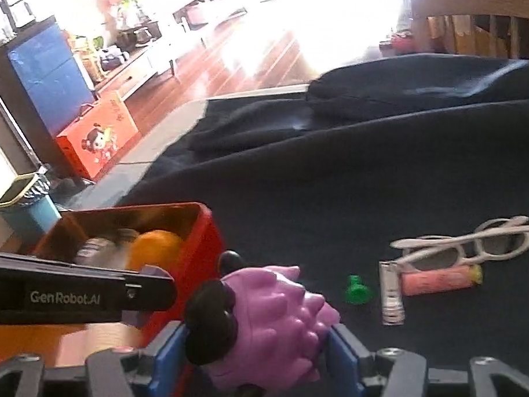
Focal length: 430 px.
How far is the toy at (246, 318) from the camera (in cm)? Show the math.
Physical size ≈ 4.2 cm
Edges: (213, 280), (302, 381)
Apparent size = √((302 - 213)² + (381 - 280)²) = 135 px
Distance from the camera = focal length · physical size / apparent size = 430 · 4.2 / 135 = 13.4 cm
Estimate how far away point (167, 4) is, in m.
3.088
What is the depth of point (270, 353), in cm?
12.6
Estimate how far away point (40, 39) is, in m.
1.908
